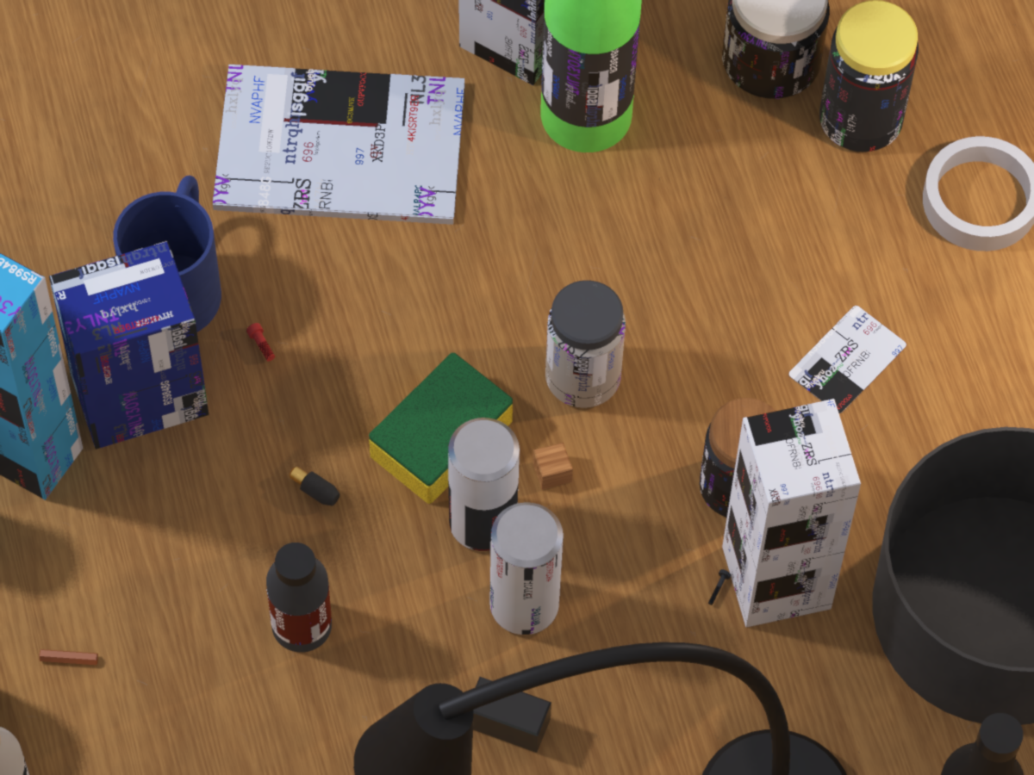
> Find the distance between point (806, 611) and the camera. Use metres.
2.65
> Is distance camera to point (441, 23) smaller than 2 meters? Write 1 for yes and 0 for no.
0
> Judge whether the can seen at (526, 567) lies more than 1 meter away from the camera. Write 1 for yes and 0 for no.
1
> The bolt seen at (260, 340) from point (806, 611), distance, in metres?
0.49
